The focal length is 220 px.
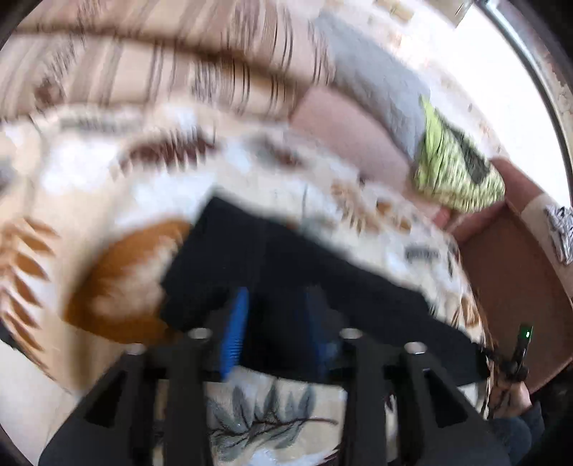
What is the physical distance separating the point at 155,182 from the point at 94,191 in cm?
6.6

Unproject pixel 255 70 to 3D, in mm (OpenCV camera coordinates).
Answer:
(-41, -334, 359)

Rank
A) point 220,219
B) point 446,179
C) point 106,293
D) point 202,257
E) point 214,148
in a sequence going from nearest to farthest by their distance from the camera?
point 106,293, point 202,257, point 220,219, point 214,148, point 446,179

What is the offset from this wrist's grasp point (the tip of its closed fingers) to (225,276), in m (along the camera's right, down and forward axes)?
(-0.035, -0.005, 0.020)

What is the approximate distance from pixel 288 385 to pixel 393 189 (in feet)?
2.323

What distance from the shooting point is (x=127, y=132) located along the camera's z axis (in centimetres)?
21.0

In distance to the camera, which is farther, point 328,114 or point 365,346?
point 328,114

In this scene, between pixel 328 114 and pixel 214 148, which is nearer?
pixel 214 148

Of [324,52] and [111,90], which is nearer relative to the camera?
[111,90]

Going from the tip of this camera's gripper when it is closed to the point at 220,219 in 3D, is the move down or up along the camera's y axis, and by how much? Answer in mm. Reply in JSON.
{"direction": "up", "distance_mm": 47}

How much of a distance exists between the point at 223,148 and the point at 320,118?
449mm

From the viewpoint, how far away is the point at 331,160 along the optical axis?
0.511 metres

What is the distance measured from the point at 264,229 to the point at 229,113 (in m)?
0.295

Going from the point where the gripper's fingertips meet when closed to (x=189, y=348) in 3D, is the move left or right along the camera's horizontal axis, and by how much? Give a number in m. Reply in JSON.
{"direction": "left", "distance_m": 0.031}

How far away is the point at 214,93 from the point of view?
32.4cm

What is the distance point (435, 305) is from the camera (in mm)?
320

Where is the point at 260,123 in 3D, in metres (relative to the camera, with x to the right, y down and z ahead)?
(-0.030, -0.236, 0.432)

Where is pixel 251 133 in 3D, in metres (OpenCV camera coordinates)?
(-0.042, -0.181, 0.368)

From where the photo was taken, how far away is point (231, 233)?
0.180m

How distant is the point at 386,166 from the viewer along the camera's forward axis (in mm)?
632

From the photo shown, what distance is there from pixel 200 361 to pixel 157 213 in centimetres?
14.6

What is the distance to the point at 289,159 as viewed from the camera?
37.8 centimetres

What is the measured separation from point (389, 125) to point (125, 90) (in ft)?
2.281

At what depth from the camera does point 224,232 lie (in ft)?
0.588

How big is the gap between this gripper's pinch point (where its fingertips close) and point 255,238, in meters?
0.063

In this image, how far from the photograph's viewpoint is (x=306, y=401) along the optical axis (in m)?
0.129

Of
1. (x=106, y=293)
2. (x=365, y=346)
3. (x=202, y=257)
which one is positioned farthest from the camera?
(x=202, y=257)
